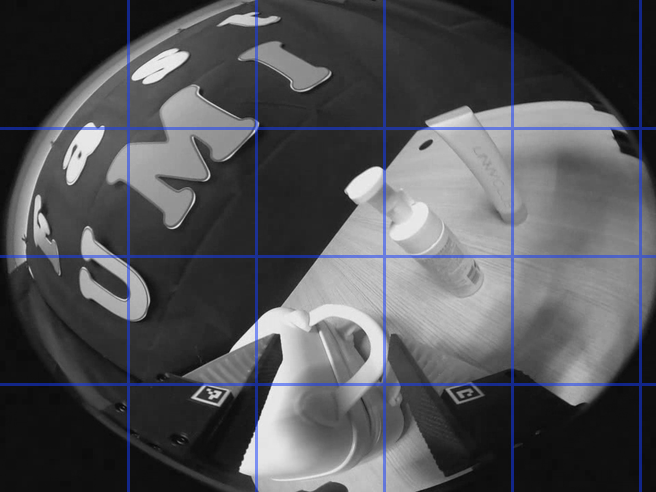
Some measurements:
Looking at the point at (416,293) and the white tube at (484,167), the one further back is the point at (416,293).
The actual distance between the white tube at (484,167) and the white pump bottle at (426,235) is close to 4.6 inches.
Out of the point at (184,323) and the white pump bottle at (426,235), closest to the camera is the white pump bottle at (426,235).
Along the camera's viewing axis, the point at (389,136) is 24.4 inches out.
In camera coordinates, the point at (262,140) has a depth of 20.5 inches.
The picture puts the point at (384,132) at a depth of 24.1 inches.
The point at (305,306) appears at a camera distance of 22.1 inches.
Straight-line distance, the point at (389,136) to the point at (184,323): 39.8 inches.
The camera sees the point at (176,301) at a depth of 22.3 inches.
